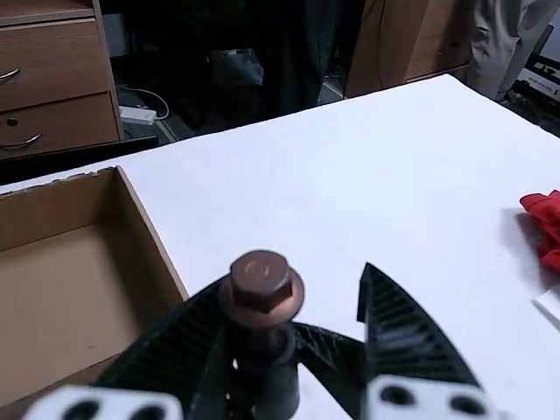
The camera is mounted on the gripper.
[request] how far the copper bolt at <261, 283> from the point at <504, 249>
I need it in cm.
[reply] Approximately 32.7 cm
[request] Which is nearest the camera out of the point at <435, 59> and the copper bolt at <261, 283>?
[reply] The copper bolt at <261, 283>
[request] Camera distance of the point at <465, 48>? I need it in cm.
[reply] Approximately 145.0 cm
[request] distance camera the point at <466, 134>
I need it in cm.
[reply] Approximately 47.7 cm
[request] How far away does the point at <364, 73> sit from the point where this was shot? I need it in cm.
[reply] Approximately 148.9 cm
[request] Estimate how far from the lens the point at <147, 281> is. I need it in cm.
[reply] Approximately 28.2 cm
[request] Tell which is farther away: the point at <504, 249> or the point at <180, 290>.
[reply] The point at <504, 249>
